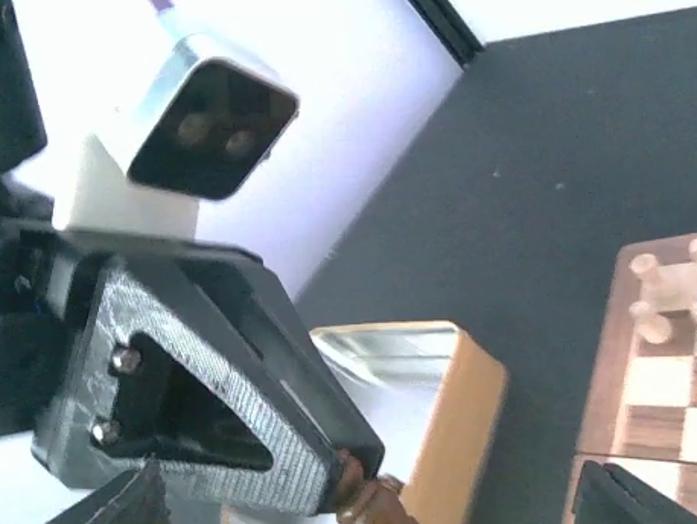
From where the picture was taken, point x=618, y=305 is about 0.359 metres away.
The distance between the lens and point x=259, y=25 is 0.709 metres.
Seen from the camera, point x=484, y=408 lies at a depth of 0.397 metres.
